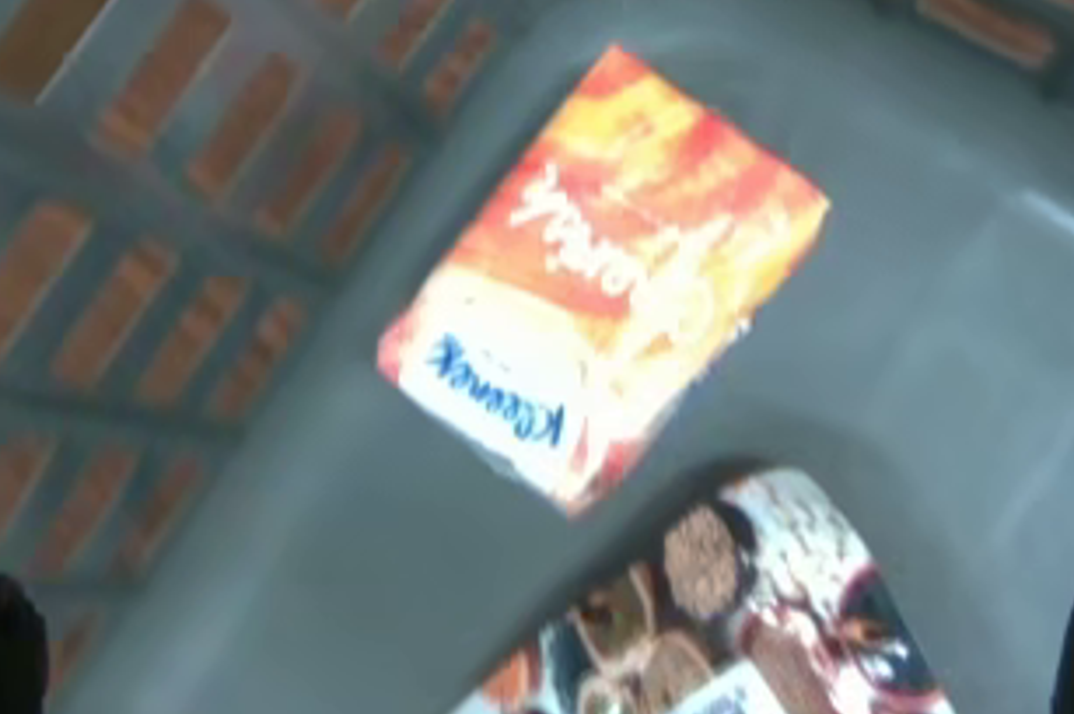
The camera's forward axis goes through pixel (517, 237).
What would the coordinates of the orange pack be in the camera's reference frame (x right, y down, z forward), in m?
0.024, -0.002, 0.209

